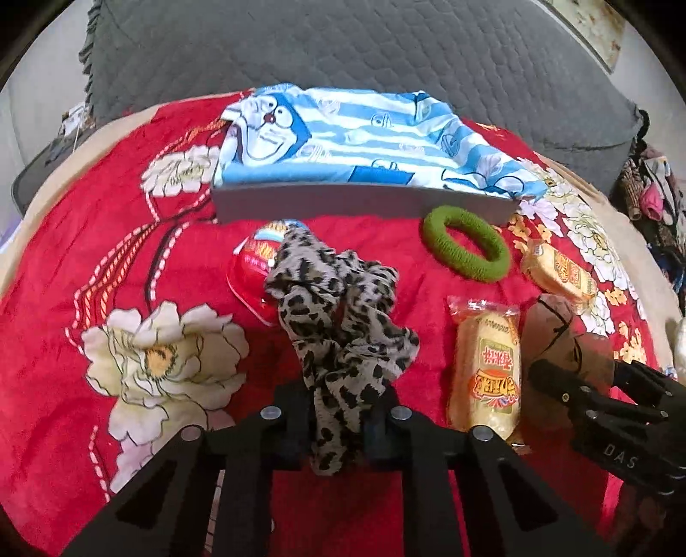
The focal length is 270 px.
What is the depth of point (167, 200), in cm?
19.1
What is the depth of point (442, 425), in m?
0.12
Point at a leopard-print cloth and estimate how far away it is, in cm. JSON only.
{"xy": [339, 309], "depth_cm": 10.6}
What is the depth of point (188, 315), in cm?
14.6
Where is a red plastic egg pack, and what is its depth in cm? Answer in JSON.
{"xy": [253, 266], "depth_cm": 14.5}
